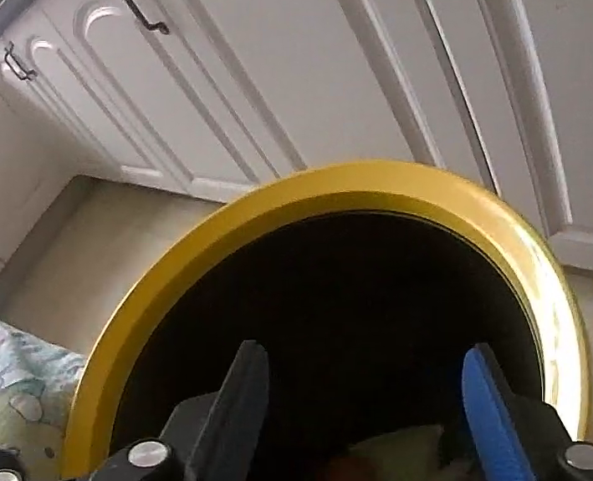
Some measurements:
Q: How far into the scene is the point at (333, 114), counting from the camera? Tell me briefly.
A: It's about 64.8cm away.
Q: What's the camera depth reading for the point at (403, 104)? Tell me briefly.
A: About 55.8cm from the camera.
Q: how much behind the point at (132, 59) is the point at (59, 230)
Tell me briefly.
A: 91.0cm more distance.
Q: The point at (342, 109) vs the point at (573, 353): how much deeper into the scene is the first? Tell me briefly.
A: Something like 47.4cm.
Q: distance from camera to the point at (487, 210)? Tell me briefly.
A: Approximately 21.5cm.
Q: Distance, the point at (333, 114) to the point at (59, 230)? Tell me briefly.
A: About 143.5cm, straight-line.
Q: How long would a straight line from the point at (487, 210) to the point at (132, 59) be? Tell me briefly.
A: I'd say 78.5cm.
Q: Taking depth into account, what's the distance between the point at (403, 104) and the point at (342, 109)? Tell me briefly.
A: roughly 9.5cm
